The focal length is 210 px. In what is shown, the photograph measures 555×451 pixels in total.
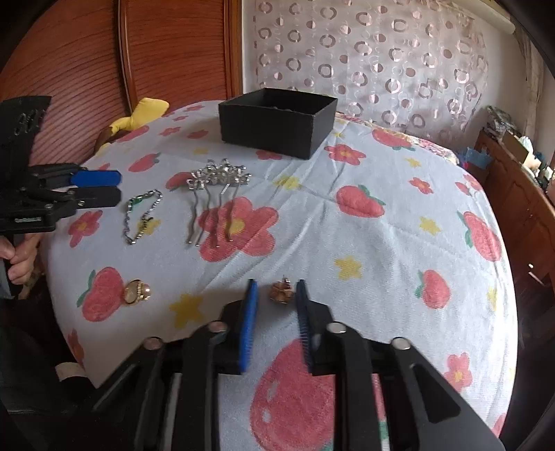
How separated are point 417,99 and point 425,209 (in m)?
1.97

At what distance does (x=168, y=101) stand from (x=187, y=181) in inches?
38.16

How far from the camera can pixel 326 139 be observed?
0.926 ft

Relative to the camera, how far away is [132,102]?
625 mm

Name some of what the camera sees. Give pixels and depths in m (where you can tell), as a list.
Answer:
- black box [277,119]: 0.215 m
- gold ring [137,291]
- small copper charm [282,293]: 0.127 m

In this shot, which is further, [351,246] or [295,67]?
[295,67]

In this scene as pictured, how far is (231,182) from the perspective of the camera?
0.20 meters

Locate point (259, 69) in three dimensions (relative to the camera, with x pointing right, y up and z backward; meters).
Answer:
(-0.179, 1.733, -1.755)

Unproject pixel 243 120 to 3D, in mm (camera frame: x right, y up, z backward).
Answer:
(-41, 138, -233)

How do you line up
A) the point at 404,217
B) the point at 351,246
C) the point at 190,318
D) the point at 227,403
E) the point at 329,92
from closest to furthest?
the point at 227,403 → the point at 190,318 → the point at 351,246 → the point at 404,217 → the point at 329,92

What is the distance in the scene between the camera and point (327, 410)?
0.268ft

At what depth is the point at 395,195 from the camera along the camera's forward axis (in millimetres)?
201

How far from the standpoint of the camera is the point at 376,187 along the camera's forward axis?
0.21 metres

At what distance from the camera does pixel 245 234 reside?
162 millimetres

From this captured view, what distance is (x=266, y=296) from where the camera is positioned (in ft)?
0.42

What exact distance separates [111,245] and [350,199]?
0.23m

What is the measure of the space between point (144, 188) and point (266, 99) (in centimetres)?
24.2

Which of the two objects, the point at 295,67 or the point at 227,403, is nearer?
the point at 227,403
